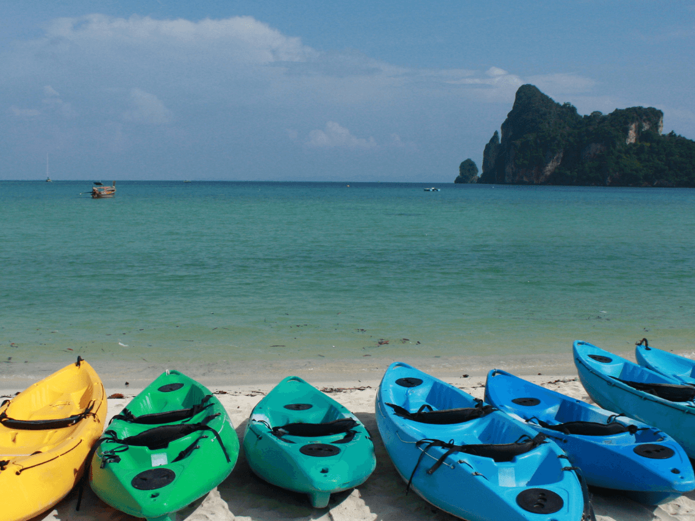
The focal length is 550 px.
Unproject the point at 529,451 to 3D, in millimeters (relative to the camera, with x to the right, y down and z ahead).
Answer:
(1365, 1453, 4304)

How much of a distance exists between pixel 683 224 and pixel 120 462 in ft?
125

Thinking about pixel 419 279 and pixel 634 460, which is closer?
pixel 634 460

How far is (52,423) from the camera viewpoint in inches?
186

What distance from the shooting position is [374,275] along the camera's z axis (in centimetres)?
1593

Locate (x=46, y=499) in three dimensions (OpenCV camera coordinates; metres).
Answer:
(-2.20, 1.74, 3.78)

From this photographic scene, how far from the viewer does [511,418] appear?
190 inches

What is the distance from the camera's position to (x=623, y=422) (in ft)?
15.8

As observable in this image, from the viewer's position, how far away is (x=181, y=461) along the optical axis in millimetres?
4073

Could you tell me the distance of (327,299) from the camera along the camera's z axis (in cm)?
1264

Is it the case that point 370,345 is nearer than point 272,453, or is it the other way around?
point 272,453

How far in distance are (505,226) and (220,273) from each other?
871 inches

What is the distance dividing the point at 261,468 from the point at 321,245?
61.4ft

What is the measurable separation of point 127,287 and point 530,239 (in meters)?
19.2

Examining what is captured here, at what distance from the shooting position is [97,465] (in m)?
4.04

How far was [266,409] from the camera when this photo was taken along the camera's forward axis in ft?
17.2

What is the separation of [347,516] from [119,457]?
1.80 m

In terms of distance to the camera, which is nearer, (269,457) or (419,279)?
(269,457)

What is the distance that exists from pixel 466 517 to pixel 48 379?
172 inches

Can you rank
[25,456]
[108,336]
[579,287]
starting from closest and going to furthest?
1. [25,456]
2. [108,336]
3. [579,287]

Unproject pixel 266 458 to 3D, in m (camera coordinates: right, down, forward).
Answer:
(-0.66, 1.60, 4.37)

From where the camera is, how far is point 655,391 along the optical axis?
222 inches

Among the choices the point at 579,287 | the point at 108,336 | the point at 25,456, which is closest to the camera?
the point at 25,456
